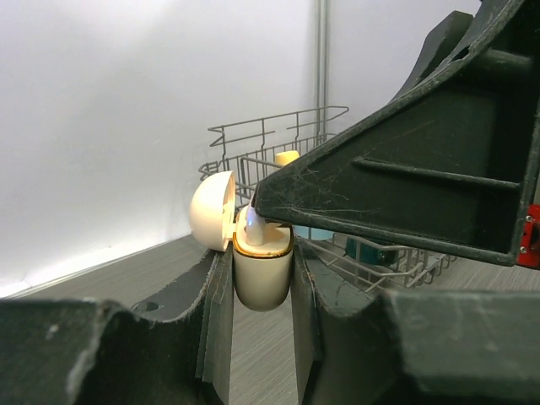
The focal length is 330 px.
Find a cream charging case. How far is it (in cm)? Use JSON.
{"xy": [261, 266], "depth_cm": 11.4}
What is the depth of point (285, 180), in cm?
10.9
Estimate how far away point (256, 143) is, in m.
0.88
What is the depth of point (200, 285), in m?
0.09
